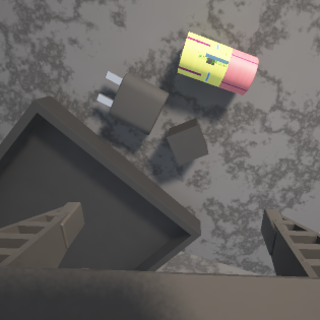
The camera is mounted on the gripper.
> The battery near (217,64) is how far from the camera? Round it.
18 cm
> What depth would a depth sensor at the camera report for the cube near (187,141)? Round it.
21 cm
> From the camera, how far is the charger near (135,102)? Round it.
20 cm
> What's the depth to the tray near (70,174)? Round it.
27 cm
> Which one's further back, point (228,8) or point (34,168)?
Point (34,168)
